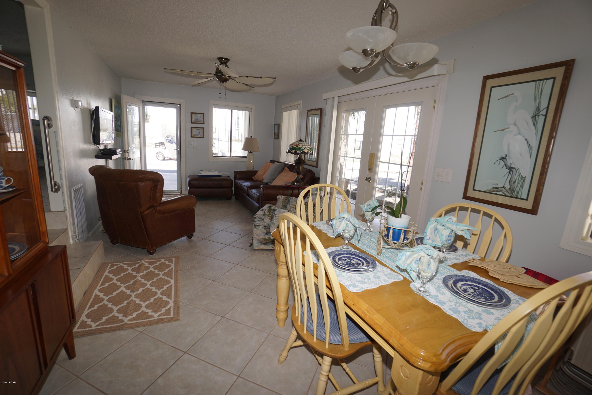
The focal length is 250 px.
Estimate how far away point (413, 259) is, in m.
0.990
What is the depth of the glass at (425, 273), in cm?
111.8
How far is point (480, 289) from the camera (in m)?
1.083
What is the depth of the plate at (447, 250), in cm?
167.4
